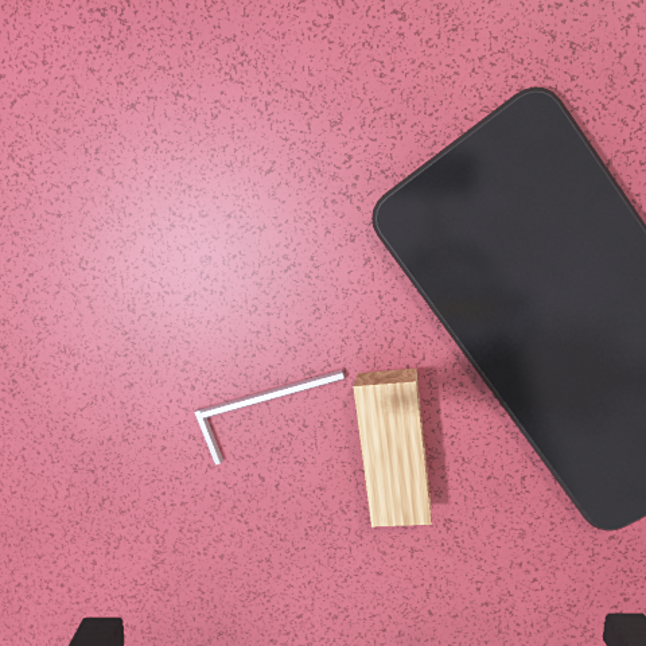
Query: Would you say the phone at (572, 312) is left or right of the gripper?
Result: Right
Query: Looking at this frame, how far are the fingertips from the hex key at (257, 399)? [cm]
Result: 13.6 cm
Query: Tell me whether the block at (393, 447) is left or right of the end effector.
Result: Right
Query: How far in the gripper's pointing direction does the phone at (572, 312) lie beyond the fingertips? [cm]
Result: 10.6 cm
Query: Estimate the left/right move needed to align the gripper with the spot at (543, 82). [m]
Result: Right 0.070 m
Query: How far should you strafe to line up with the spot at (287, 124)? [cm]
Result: Left 2.1 cm
